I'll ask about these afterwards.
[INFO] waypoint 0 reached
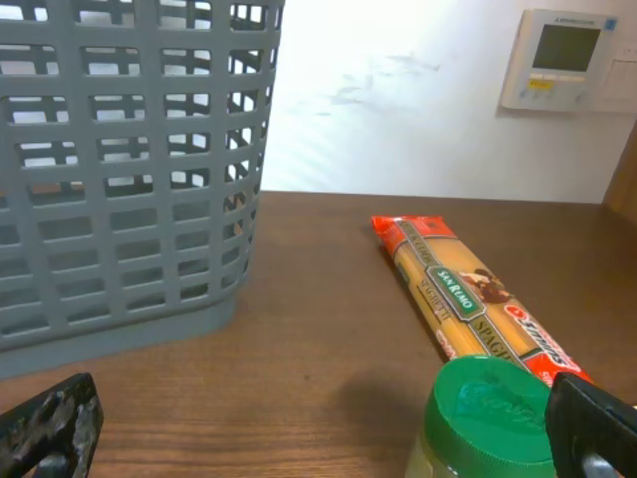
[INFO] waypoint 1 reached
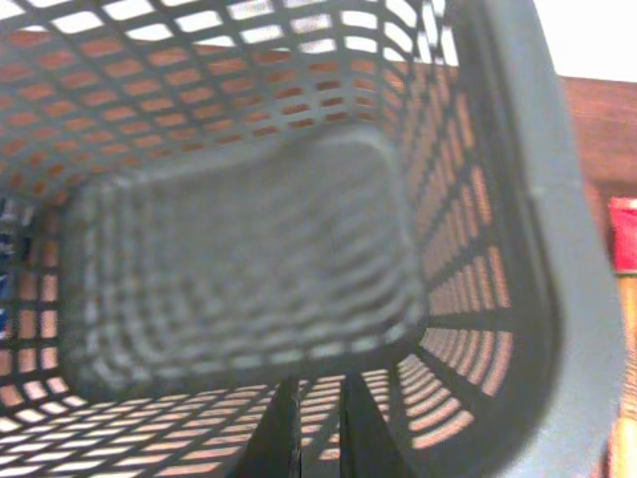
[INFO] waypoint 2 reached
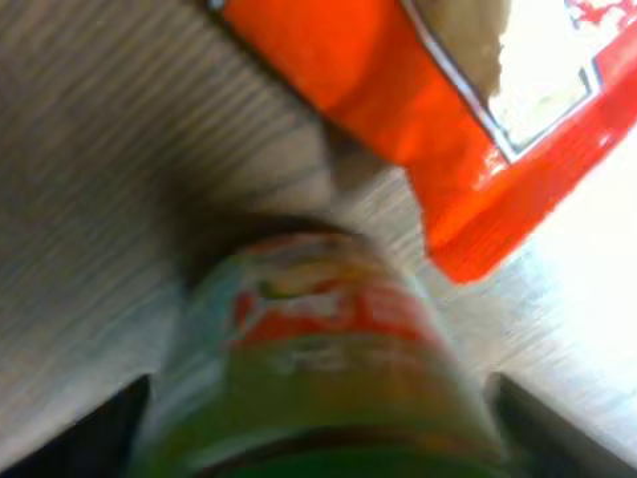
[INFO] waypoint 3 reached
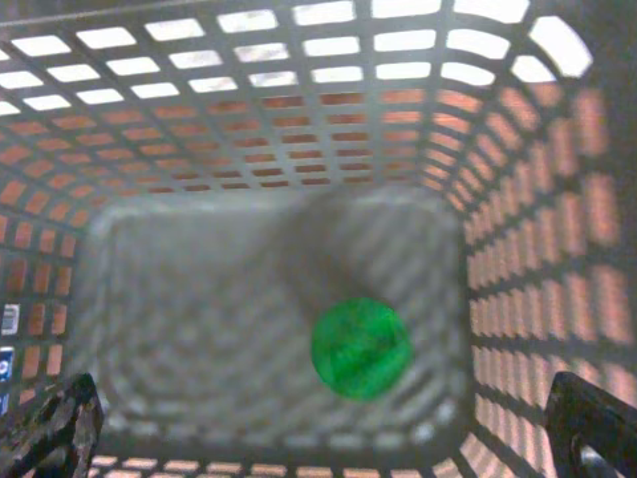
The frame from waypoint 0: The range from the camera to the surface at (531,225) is 600 mm.
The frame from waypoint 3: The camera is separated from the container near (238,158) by 333 mm.
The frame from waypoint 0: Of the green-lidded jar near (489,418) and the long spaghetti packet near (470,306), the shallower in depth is the green-lidded jar.
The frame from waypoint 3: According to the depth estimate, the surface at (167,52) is 216 mm from the camera.
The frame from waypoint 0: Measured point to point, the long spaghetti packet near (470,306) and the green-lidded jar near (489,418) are 172 mm apart.
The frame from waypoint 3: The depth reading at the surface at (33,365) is 366 mm.
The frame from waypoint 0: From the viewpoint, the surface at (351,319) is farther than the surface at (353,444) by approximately 110 mm.
